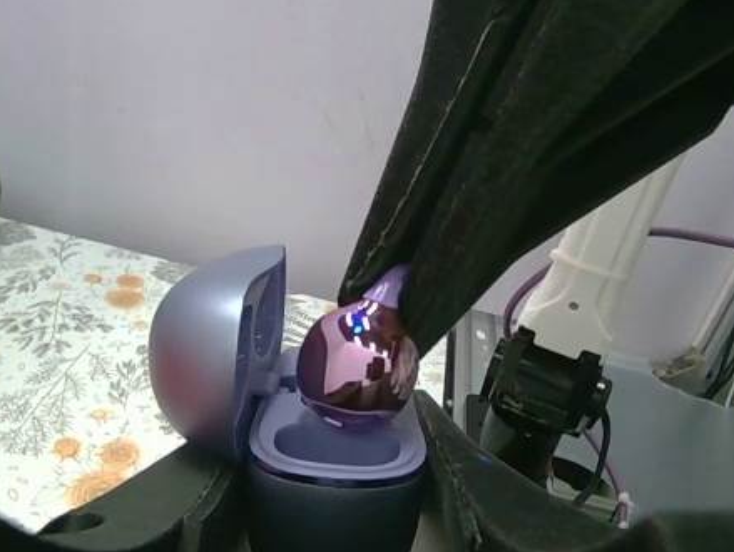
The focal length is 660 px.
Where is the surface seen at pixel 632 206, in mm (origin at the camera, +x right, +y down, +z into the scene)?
(167, -43, 421)

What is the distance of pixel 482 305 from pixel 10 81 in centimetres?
62.6

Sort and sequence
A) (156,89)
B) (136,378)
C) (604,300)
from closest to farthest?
(604,300)
(136,378)
(156,89)

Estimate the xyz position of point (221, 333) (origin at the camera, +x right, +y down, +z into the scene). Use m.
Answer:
(-0.020, 0.008, 0.089)

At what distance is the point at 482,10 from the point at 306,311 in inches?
26.06

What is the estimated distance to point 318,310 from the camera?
0.75 metres

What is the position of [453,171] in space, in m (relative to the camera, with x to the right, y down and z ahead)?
(0.012, -0.015, 0.095)

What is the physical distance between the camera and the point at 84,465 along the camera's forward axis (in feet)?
1.51

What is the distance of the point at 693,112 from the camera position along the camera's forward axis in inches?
4.80

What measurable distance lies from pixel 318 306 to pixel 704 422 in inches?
17.40

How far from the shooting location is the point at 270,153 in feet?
2.50

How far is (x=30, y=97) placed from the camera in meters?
0.78

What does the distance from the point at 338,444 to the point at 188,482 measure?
0.02 metres

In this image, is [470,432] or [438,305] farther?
[470,432]

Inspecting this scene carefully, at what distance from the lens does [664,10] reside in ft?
0.26

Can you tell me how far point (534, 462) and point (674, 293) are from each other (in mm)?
366

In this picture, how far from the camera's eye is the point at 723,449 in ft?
2.19

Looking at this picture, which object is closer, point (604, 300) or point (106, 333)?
point (604, 300)

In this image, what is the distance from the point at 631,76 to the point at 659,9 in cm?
2.3

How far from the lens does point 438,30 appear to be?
3.58 inches

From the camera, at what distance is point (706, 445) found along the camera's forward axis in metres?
0.67

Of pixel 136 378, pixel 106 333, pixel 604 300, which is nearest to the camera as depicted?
pixel 604 300

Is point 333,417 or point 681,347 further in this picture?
point 681,347
